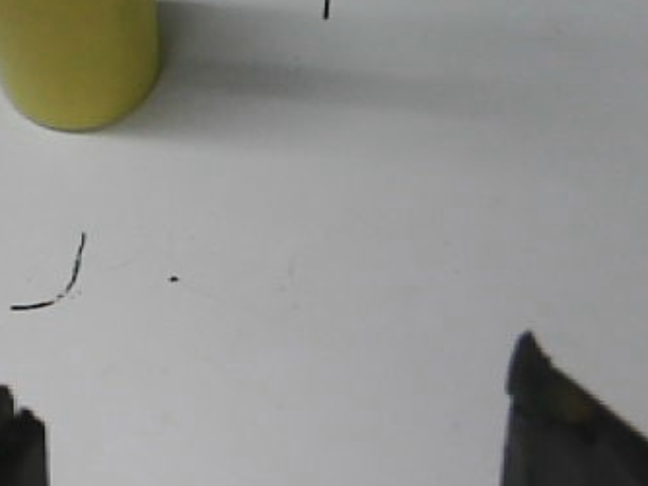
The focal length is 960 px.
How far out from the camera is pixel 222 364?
1.071 feet

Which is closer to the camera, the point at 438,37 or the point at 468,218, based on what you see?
the point at 468,218

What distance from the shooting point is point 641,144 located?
380 millimetres

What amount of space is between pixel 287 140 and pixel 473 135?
72 mm

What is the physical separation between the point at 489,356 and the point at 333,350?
0.05 m

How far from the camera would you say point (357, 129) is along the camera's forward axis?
36.8 centimetres

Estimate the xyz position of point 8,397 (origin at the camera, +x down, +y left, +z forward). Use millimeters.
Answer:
(17, 35, 105)

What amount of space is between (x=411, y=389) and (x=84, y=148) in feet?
0.48

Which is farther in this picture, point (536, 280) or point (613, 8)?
point (613, 8)

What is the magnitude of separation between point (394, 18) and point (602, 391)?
16.5 cm

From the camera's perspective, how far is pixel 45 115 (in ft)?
1.12

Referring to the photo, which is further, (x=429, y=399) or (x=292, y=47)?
(x=292, y=47)

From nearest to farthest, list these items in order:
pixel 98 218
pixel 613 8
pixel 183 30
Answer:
pixel 98 218
pixel 183 30
pixel 613 8

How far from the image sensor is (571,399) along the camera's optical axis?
10.6 cm

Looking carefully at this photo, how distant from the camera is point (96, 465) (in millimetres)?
309

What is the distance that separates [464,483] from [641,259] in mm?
108

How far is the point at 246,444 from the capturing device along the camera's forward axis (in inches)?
12.48

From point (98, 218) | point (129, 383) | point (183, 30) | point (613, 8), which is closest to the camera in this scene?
point (129, 383)

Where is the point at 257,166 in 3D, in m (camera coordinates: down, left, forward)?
(-0.029, 0.025, 0.357)

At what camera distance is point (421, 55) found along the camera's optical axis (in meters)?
0.39

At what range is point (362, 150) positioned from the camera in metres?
0.36

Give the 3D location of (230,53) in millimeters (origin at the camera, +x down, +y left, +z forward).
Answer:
(-75, 37, 375)

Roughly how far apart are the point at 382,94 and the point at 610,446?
29.1 centimetres
